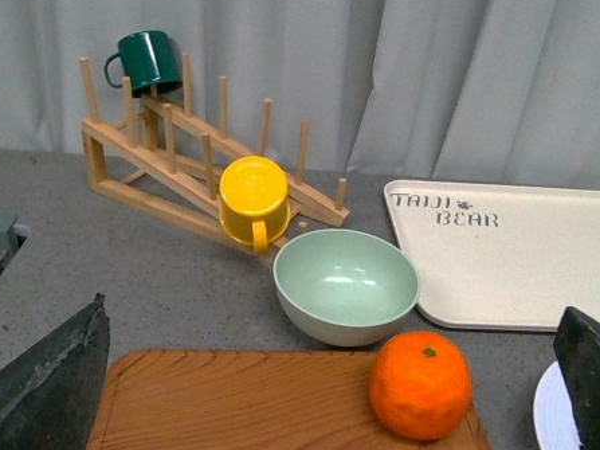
**Measure point (57, 85) to point (313, 255), straight line. (Unit: meters) Just the number.**
0.452

**Compare the depth of point (313, 255) and point (57, 85); which is closer to the camera?**
point (313, 255)

**Where along the depth axis is point (244, 117), counting from the camera (meters)? Just the number.**
0.742

**whats closer to the camera point (294, 106) or point (197, 319)**
point (197, 319)

**depth from camera for point (342, 71)
(Unit: meters) Just the number.**
0.706

**is point (533, 210) closer than 0.5 m to the camera
(Y/N)**
N

**What is the distance between point (294, 106) and point (342, 71), measured point to point (meters)? Just the number.**
0.079

